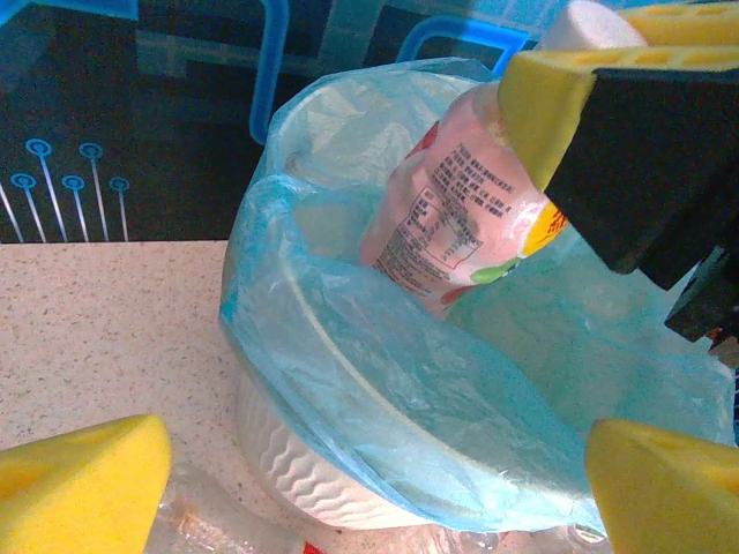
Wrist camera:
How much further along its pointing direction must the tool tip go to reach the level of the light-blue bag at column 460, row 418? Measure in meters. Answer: Roughly 0.054 meters
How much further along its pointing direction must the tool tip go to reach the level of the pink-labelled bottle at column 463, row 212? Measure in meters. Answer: Roughly 0.090 meters
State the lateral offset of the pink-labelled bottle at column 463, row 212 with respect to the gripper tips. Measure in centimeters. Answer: Right by 3.1 centimeters
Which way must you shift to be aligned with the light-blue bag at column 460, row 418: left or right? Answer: Right
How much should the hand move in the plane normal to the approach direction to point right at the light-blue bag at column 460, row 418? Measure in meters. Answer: Right by 0.030 meters, down by 0.046 meters
